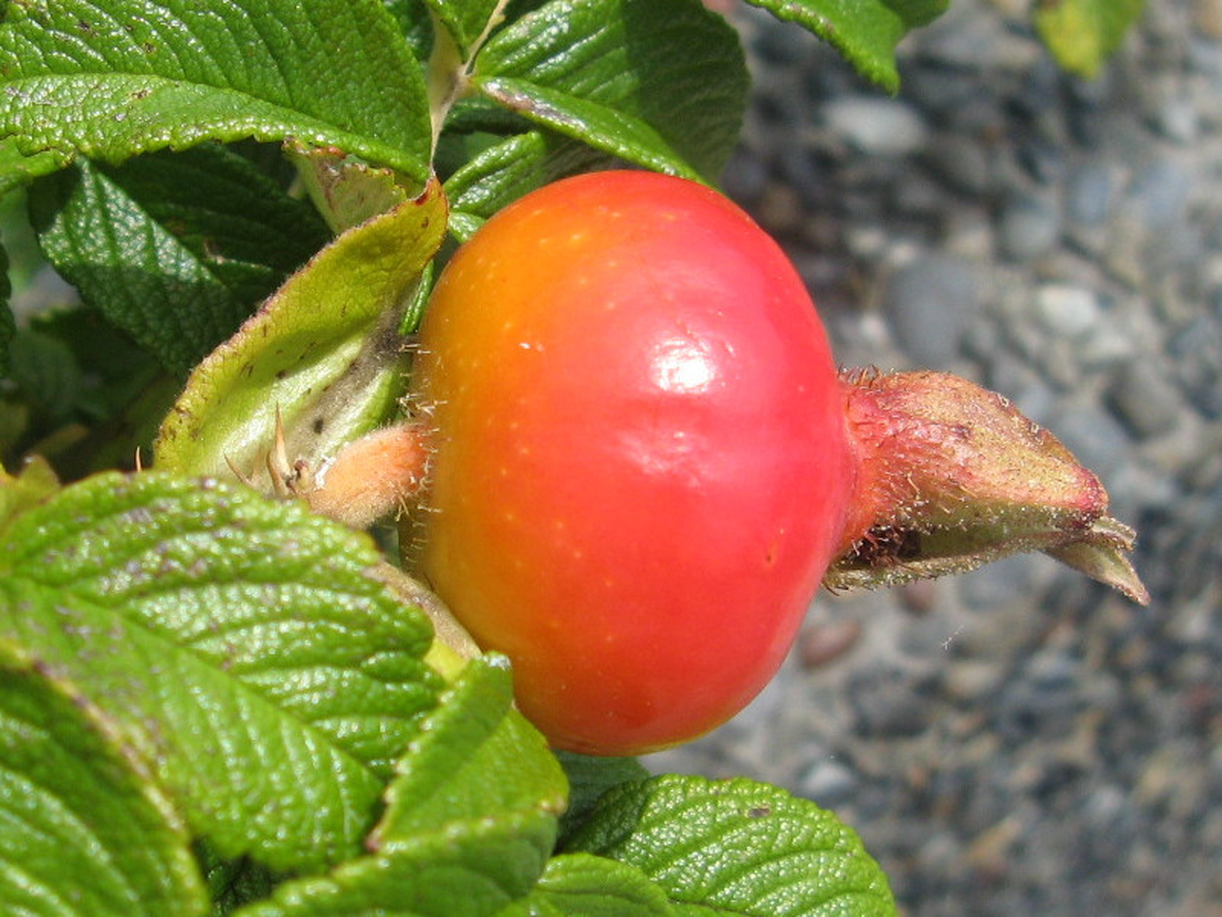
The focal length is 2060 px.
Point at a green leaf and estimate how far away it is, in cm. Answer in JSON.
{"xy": [310, 353], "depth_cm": 8.0}
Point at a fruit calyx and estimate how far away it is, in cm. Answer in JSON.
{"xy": [964, 486], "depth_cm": 8.2}
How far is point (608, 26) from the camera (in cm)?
9.1
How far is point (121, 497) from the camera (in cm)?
6.9
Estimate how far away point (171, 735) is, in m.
0.066
